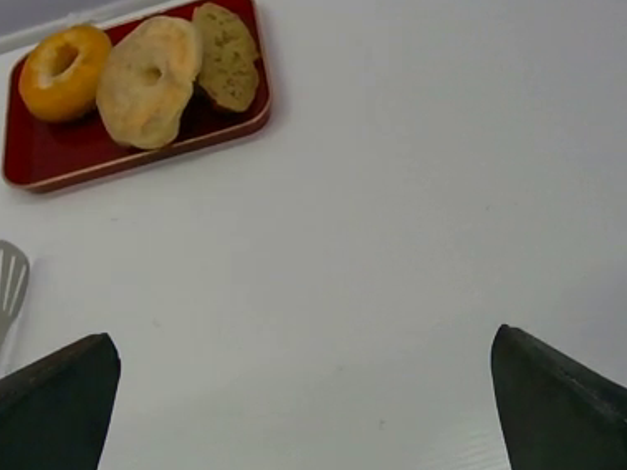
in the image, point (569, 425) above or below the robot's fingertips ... below
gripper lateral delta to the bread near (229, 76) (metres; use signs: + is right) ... -0.071
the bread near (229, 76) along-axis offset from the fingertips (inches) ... 14.6
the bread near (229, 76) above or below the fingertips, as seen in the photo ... above
